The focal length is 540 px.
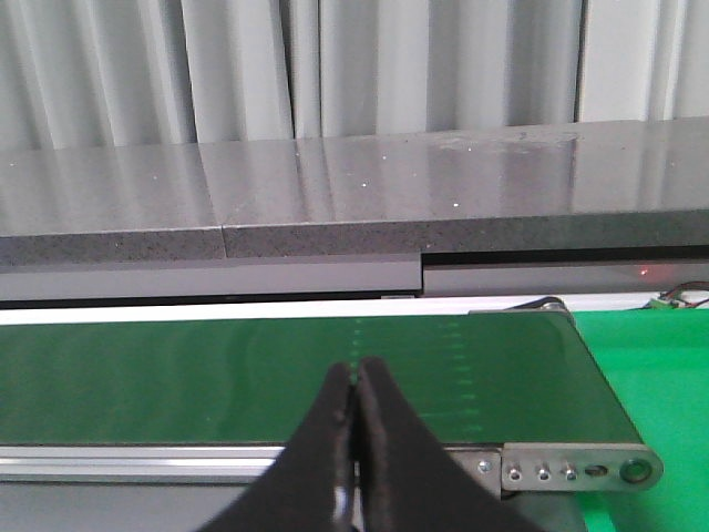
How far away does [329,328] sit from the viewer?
428mm

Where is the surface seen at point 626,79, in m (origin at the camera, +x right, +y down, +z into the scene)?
(0.550, -0.347, 1.098)

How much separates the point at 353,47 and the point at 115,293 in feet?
2.432

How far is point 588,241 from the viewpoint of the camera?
0.573 meters

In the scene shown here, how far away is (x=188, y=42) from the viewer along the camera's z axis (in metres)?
1.151

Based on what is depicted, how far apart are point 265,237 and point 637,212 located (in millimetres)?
389

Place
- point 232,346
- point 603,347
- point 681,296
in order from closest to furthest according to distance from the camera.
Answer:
point 232,346 → point 603,347 → point 681,296

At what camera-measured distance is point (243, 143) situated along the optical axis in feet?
3.789

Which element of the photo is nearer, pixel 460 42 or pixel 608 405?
pixel 608 405

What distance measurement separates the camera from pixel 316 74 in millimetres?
1165

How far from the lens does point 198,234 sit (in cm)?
60.8

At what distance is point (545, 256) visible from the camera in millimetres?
611

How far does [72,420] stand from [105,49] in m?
1.050

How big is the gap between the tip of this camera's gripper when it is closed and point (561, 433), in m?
0.225

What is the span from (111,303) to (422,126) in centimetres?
75.6

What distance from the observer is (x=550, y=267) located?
23.86 inches

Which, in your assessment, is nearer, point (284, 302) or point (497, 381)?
point (497, 381)

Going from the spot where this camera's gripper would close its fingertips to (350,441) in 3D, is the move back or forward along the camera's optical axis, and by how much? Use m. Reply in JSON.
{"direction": "back", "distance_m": 0.034}

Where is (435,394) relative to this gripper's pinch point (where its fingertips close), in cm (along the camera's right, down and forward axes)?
(5.0, 5.6, 22.4)

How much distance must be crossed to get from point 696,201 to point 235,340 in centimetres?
49.3

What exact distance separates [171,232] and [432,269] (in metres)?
0.296

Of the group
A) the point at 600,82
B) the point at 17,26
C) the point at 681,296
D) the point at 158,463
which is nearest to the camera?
the point at 158,463

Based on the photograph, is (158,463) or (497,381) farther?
(497,381)

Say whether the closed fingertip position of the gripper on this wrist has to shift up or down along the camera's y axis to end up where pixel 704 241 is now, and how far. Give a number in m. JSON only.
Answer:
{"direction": "up", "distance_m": 0.044}

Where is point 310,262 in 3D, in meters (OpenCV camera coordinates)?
(-0.046, 0.010, 0.620)

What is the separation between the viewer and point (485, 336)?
0.402 m

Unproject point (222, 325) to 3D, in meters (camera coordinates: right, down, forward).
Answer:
(-0.105, 0.059, 0.446)
